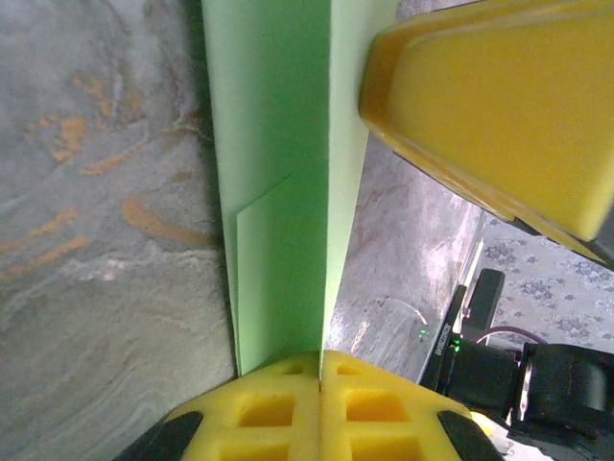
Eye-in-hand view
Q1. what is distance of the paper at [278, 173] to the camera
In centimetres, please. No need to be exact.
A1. Around 6 cm.

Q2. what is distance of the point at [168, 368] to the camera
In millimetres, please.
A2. Around 62 mm.

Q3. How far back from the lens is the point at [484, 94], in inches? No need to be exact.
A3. Around 2 in.

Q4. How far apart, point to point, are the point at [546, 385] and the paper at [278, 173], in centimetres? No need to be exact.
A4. Around 35 cm.

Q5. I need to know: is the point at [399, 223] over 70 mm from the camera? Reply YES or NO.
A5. YES.

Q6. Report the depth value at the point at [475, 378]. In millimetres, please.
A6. Around 343 mm.

